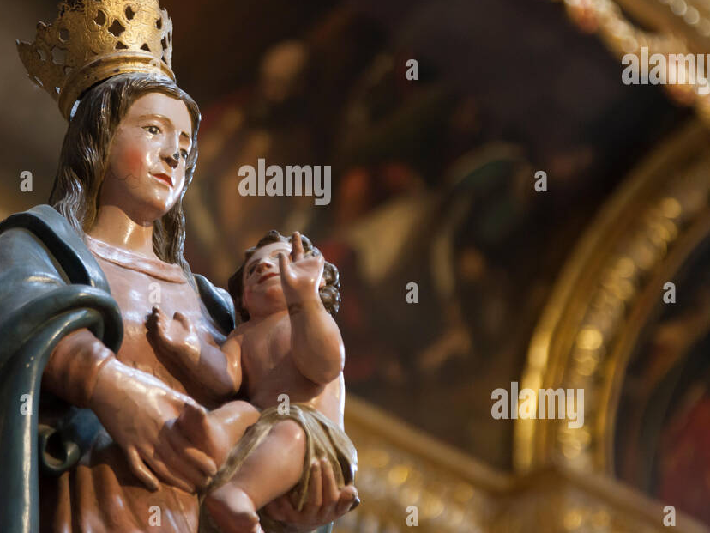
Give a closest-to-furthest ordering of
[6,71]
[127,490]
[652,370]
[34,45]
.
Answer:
[127,490]
[34,45]
[6,71]
[652,370]

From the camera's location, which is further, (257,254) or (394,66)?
(394,66)

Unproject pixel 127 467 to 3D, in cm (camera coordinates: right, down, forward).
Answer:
(-38, 33, 283)

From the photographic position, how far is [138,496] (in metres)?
2.82

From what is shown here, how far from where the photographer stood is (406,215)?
35.1 feet

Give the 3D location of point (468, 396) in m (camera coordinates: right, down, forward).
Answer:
(0.75, 0.86, 11.32)

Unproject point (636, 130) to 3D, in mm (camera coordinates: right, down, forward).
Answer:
(1808, -871, 11057)

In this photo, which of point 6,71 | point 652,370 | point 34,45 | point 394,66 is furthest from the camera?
point 652,370

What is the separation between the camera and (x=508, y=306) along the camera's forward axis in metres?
11.4

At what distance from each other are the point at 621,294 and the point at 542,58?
6.35ft

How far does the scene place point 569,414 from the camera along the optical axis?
11.4 m

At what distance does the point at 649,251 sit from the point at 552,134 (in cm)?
115

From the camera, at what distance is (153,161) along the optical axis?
3208 millimetres

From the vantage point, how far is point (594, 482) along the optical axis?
11112mm

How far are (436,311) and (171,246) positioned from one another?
7.82 meters

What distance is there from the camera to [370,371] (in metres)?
10.8

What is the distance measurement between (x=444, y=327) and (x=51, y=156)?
329 cm

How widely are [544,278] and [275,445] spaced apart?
8711 mm

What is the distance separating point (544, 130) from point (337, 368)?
7.93 m

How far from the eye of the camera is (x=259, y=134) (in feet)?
32.1

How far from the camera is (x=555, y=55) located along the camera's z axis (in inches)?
405

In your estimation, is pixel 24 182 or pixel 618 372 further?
pixel 618 372
